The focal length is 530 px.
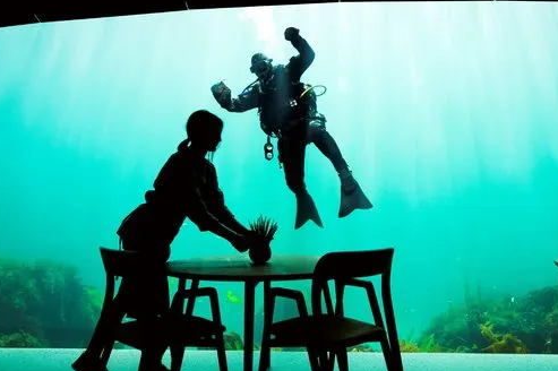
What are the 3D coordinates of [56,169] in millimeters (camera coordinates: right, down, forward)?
(-21581, -1587, 51273)

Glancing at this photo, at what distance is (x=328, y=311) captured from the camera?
9.46 ft

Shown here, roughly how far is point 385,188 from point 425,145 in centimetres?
1065

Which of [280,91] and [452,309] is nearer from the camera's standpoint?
[280,91]

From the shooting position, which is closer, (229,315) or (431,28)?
(431,28)

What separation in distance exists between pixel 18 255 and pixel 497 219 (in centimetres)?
3517

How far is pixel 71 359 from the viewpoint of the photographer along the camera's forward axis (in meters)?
3.72

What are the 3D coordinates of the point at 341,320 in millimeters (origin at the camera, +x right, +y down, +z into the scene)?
(280, 608, 2367)

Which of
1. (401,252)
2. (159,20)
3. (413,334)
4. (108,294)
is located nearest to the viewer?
(108,294)

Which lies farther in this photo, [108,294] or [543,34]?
[543,34]

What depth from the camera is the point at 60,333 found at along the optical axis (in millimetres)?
13899

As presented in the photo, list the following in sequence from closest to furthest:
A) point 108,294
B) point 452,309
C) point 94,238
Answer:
point 108,294
point 452,309
point 94,238

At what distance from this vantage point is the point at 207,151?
2.87m

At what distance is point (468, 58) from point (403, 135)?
294 inches

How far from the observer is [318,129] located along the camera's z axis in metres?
4.59

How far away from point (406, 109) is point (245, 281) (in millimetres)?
32257

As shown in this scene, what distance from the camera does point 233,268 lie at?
233 cm

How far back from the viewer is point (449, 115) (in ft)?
108

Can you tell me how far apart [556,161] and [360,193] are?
147 feet

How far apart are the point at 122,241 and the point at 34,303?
1262 cm

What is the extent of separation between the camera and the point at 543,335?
37.0 feet

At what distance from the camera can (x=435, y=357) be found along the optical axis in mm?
3775

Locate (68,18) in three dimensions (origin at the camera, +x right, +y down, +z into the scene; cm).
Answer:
(-170, -135, 429)
